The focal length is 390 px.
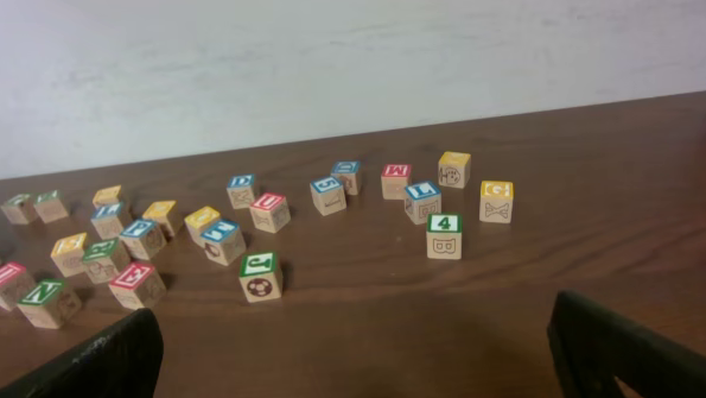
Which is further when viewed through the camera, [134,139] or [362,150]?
[134,139]

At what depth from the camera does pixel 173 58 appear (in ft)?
1.814

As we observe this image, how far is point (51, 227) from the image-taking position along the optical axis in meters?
0.488

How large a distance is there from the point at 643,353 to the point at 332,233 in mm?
346

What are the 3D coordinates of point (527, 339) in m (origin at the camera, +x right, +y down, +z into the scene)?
(0.123, 0.099, 0.273)

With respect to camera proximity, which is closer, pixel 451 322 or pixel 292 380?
pixel 292 380

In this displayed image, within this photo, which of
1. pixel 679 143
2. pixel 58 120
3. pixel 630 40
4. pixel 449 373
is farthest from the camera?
pixel 58 120

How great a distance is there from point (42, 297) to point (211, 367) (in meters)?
0.174

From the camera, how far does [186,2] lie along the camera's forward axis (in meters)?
0.515

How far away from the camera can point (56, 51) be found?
54.3 centimetres

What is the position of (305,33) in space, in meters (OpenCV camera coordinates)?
(-0.067, -0.233, 0.540)

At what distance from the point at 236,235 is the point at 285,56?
0.300 metres

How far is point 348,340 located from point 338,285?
5.9 cm

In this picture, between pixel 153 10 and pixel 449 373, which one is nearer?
pixel 449 373

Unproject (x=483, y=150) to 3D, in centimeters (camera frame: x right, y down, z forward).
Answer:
(17.6, -6.6, 52.1)

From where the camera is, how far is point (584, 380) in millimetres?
84

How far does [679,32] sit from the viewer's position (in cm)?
55.3

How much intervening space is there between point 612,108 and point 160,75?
0.683 meters

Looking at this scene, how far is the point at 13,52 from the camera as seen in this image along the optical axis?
54.3 centimetres

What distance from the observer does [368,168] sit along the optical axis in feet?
1.699

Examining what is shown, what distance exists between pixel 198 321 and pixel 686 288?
1.265 feet

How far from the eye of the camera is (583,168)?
1.487 feet

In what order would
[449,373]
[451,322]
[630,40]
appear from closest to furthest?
[449,373]
[451,322]
[630,40]
